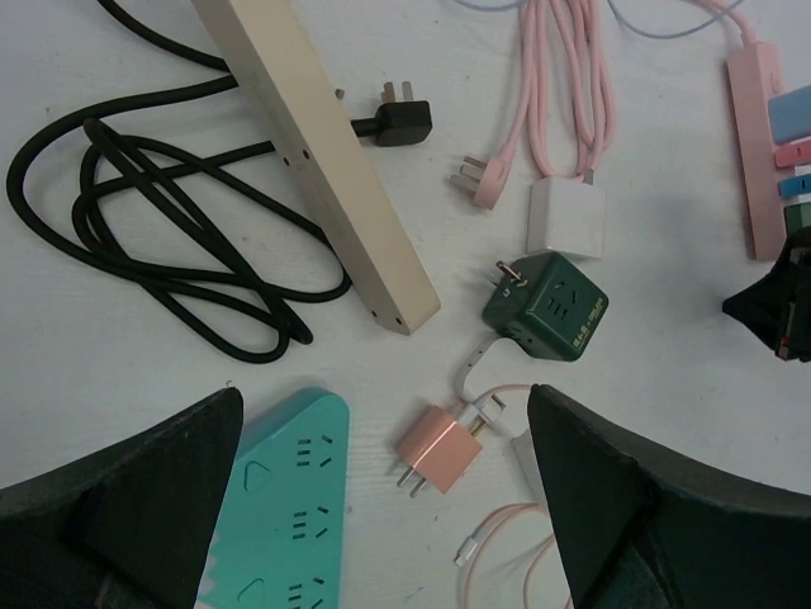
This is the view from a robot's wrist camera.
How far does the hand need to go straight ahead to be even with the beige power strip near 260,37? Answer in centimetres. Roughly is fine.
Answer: 17cm
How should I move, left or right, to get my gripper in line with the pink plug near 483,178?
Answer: Right
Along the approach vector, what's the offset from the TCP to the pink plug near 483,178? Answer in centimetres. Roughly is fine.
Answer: 21cm
